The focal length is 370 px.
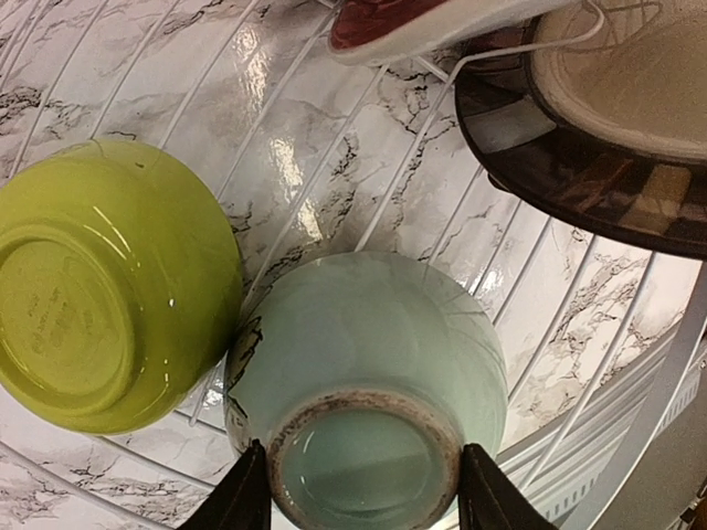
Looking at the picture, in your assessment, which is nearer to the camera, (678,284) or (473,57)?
(473,57)

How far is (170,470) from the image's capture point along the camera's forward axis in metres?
0.171

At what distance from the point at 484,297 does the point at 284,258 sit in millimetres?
108

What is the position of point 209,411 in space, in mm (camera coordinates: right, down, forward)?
(-77, 70, 170)

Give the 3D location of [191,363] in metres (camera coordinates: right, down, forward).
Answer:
(-0.053, 0.029, 0.107)

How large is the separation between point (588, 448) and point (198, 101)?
367 millimetres

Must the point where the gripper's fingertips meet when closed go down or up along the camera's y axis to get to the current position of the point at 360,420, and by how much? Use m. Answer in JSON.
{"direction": "up", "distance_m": 0.018}

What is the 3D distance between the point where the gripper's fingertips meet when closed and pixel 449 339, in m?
0.044

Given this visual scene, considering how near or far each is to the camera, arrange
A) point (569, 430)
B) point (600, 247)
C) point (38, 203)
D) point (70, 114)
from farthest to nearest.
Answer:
1. point (569, 430)
2. point (600, 247)
3. point (70, 114)
4. point (38, 203)

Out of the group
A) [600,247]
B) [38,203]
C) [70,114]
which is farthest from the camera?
[600,247]

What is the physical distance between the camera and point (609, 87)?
9.0 cm

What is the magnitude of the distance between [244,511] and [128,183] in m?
0.090

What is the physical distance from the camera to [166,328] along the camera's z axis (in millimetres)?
95

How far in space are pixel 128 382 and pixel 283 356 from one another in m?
0.047

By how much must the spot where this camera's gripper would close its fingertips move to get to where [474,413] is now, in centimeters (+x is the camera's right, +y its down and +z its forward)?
(3.2, -1.3, 0.5)

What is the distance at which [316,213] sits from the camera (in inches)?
6.54

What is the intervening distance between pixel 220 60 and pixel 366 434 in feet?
0.527

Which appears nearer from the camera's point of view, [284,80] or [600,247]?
[284,80]

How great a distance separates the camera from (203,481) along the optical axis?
0.578 feet

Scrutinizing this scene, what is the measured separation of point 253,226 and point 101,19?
0.135 m

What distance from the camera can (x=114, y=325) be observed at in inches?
3.33

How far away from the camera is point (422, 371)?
9.4cm

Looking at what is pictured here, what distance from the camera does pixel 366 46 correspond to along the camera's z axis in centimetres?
6.2

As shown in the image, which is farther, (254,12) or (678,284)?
(678,284)

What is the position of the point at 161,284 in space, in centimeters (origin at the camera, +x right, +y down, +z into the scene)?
(-5.5, 0.3, 9.4)

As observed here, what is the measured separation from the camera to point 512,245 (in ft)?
0.638

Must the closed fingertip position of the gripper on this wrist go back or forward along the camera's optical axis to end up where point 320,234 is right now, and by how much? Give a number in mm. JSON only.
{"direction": "forward", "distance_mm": 76}
